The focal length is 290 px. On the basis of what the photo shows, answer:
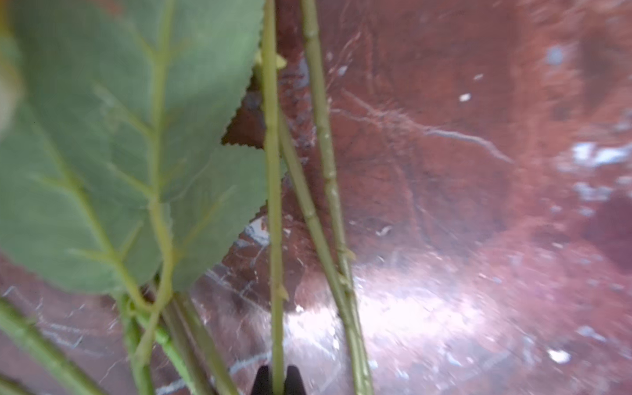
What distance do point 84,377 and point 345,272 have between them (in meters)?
0.119

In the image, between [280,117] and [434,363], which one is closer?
[280,117]

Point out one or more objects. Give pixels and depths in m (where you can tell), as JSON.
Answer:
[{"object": "single green stem", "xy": [274, 181], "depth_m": 0.096}, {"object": "broad serrated leaf", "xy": [116, 144]}]

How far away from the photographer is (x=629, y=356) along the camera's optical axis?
4.93 inches

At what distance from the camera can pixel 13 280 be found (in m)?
0.101

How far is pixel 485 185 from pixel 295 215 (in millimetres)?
65

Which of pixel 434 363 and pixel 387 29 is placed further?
pixel 434 363

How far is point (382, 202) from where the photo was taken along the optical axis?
0.349ft

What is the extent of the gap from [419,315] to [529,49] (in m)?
0.089

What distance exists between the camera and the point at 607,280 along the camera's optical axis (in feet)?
0.387

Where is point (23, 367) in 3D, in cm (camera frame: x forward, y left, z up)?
(10.9, 12.7, -6.9)

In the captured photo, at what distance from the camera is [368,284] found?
0.368ft

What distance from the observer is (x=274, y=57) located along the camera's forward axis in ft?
0.292

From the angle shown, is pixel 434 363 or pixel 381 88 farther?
pixel 434 363

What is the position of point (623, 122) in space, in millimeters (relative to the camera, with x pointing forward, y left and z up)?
(107, -95, 22)

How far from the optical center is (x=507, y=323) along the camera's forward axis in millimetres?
119

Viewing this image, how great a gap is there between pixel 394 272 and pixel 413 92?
58 millimetres

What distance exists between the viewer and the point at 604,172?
110 millimetres
